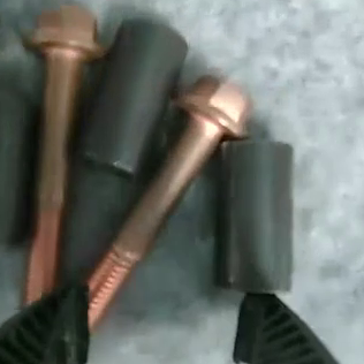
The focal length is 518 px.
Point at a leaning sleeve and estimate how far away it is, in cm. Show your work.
Location: (132, 84)
Edge pixels: (102, 163), (162, 23)
Size in pixels = sqrt((162 - 102)**2 + (163 - 23)**2) = 152 px
Actual size ~ 3.5 cm
Depth = focal length * actual size / size in pixels = 518 * 3.5 / 152 = 11.9 cm
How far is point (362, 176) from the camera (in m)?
0.127
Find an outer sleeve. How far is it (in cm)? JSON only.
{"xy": [254, 217], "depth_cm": 11.4}
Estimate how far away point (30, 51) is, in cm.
12.5
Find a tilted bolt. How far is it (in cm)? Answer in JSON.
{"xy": [173, 182], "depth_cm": 12.0}
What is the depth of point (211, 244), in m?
0.127
